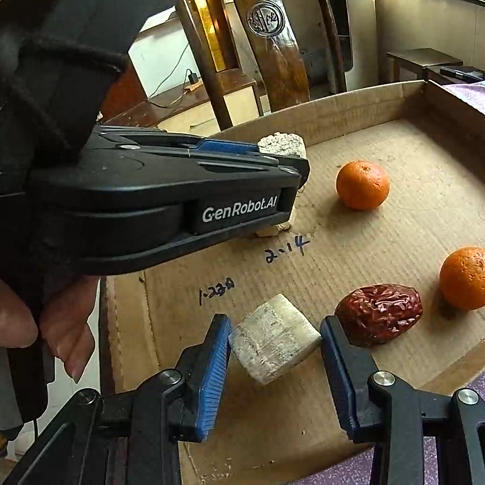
Width-wise, the pale blocky chunk comes in at 3.1 cm.
The camera is separated from the shallow cardboard tray by 11.4 cm.
From the pale blocky chunk seen at column 275, row 344 to the wrinkled red date seen at column 379, row 313 it is 4.8 cm.
